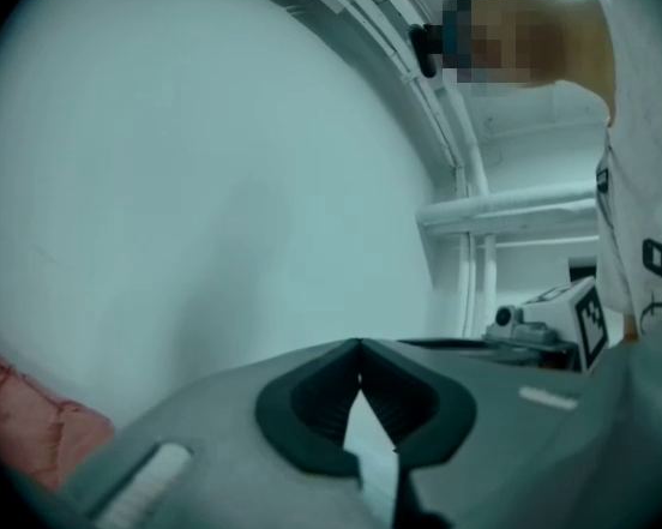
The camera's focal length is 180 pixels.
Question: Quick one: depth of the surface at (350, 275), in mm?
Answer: About 817 millimetres.

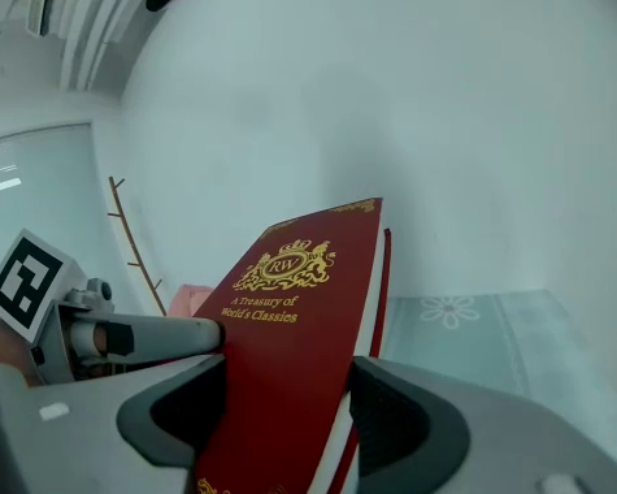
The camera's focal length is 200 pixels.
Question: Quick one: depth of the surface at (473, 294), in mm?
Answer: About 453 millimetres.

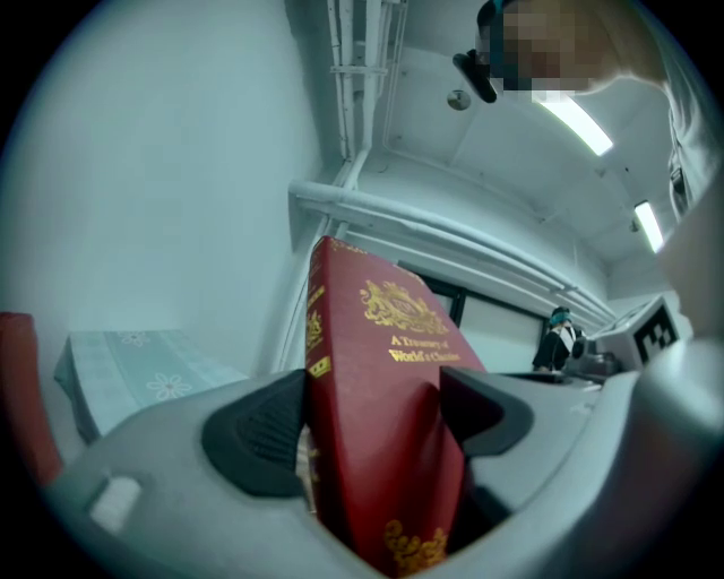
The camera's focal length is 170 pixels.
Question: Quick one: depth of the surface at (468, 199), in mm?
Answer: About 1700 millimetres.

